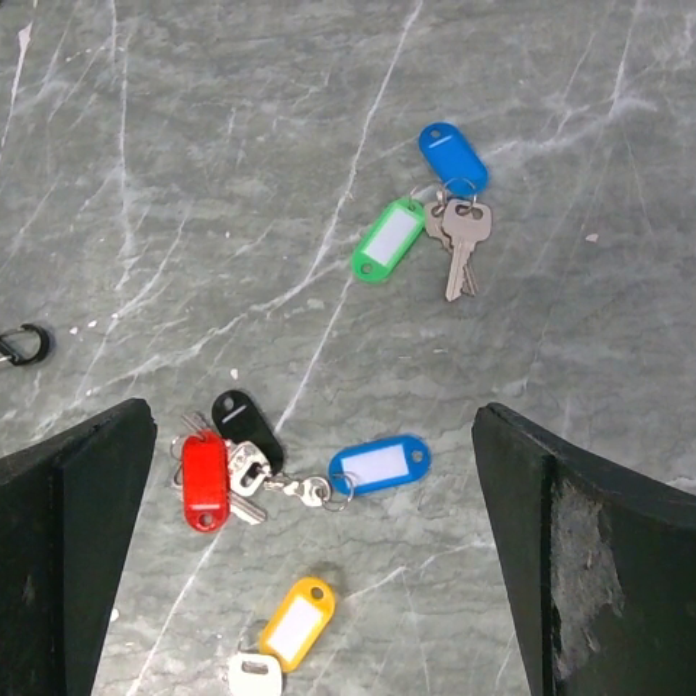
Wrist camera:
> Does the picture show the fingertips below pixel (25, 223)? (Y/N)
Y.
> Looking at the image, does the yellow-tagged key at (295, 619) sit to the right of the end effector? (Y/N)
N.
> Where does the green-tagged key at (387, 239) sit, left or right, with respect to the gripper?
In this image, the green-tagged key at (387, 239) sits on the gripper's right.
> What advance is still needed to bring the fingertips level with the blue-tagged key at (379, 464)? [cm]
Counting only the direction the gripper points, the blue-tagged key at (379, 464) is ahead of the jaw tips by 4.6 cm.
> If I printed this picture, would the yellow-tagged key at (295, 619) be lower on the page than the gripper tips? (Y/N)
Y.
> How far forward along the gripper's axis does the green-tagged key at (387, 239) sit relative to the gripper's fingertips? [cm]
The remaining forward travel before the fingers are even with the green-tagged key at (387, 239) is 14.4 cm.
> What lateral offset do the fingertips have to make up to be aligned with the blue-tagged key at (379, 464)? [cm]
The off-center distance of the blue-tagged key at (379, 464) from the gripper centerline is 2.4 cm right.
